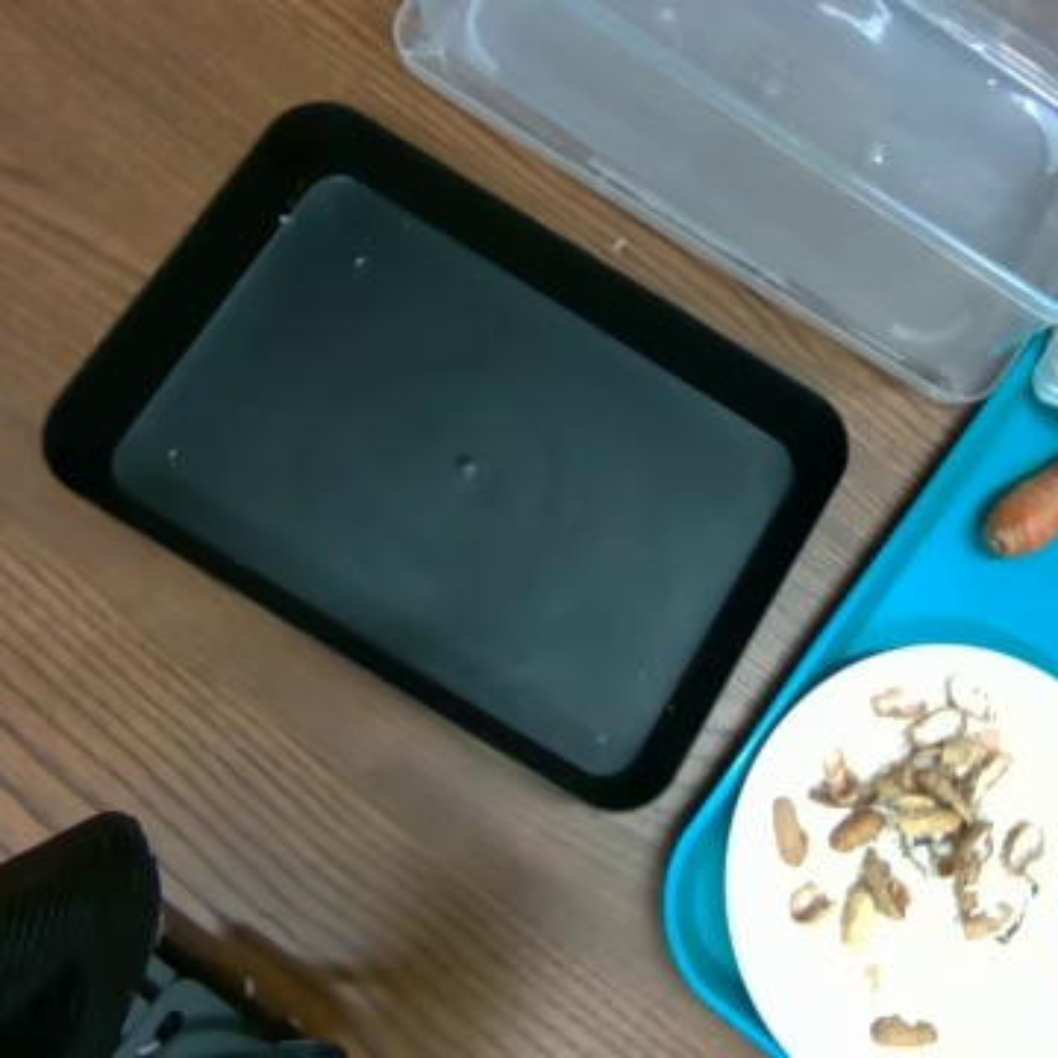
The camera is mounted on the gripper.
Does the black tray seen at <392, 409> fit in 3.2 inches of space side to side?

No.

